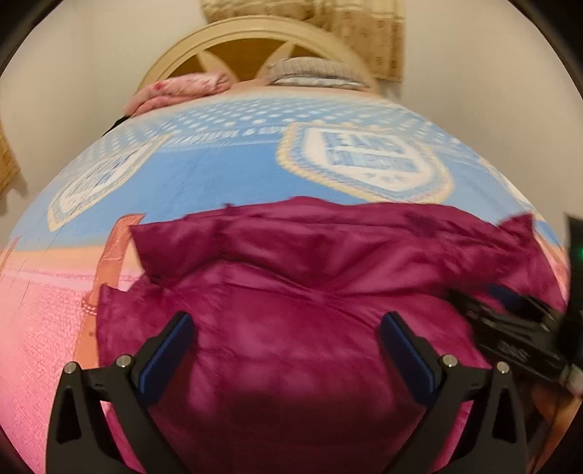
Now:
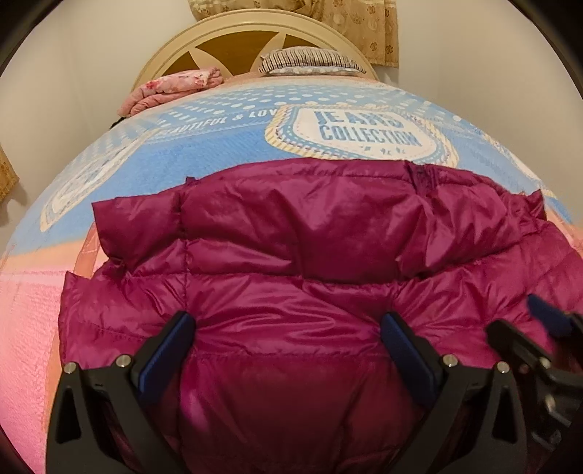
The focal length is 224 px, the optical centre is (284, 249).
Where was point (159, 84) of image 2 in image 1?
[166, 85]
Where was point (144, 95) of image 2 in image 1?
[151, 95]
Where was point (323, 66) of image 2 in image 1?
[328, 79]
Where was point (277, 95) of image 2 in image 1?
[285, 110]
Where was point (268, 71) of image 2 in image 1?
[274, 80]
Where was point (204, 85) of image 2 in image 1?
[211, 90]
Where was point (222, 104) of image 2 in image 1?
[231, 114]
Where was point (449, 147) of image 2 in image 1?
[446, 175]
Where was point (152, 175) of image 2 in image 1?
[170, 187]
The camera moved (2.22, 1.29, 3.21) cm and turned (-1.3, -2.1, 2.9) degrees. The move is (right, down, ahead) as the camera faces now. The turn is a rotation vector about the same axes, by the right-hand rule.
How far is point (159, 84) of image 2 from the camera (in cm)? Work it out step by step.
Same point in image 1: (166, 85)
Lens distortion: too large to triangulate
Estimated depth ≈ 74.4 cm
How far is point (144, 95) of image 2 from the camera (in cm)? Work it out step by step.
Same point in image 1: (151, 95)
Lens distortion: too large to triangulate
Estimated depth ≈ 76.2 cm
